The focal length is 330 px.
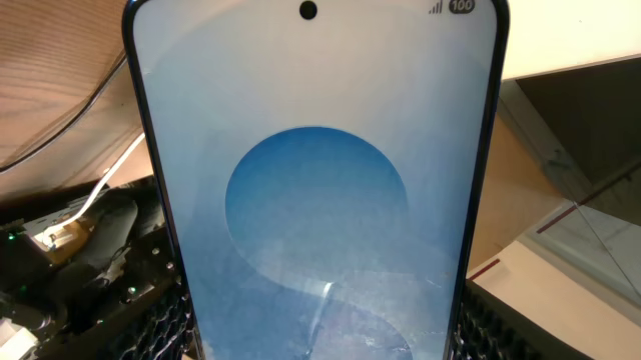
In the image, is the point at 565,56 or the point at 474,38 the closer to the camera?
the point at 474,38

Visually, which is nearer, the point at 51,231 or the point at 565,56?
the point at 51,231

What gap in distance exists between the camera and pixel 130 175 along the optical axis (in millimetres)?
657

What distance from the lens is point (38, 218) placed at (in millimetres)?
439

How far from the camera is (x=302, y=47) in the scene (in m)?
0.067

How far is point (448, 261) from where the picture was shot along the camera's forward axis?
83 mm

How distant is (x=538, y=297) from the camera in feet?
6.228

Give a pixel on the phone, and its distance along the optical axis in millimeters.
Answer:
[315,200], 79 millimeters

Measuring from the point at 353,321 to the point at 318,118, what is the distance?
57 millimetres

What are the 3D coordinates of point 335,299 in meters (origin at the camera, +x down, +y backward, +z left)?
(0.032, -0.088, -0.003)

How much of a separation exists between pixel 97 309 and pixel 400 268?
44.3cm

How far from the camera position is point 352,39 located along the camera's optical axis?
0.218 feet

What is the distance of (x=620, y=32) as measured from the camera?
0.407 metres

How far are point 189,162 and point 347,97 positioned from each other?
40 millimetres

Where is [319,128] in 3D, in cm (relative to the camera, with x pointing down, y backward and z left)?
(-1.2, -7.3, 0.1)

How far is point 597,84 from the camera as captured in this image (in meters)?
0.610

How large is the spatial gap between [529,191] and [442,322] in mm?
942

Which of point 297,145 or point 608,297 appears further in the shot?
point 608,297
